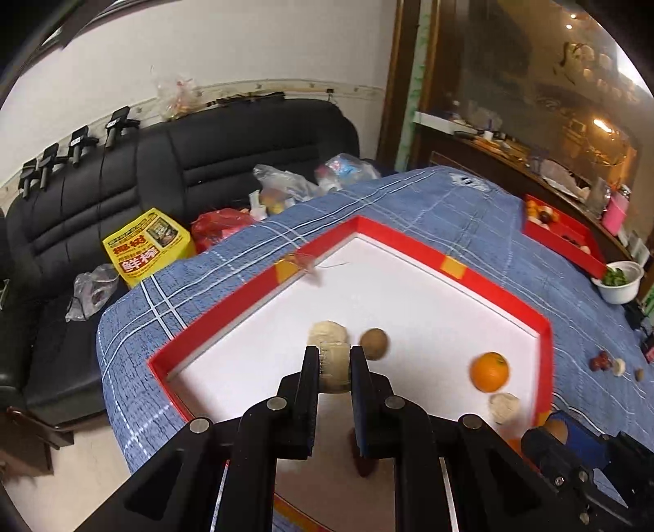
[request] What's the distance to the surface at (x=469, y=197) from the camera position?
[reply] Maybe 466 mm.
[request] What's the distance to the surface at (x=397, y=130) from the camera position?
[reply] Maybe 1187 mm.
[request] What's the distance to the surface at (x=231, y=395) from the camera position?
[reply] Maybe 148 mm.
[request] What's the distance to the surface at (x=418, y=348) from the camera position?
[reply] Maybe 192 mm.
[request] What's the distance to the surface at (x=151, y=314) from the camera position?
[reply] Maybe 175 mm.
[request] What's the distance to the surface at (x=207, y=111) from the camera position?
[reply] Maybe 784 mm.
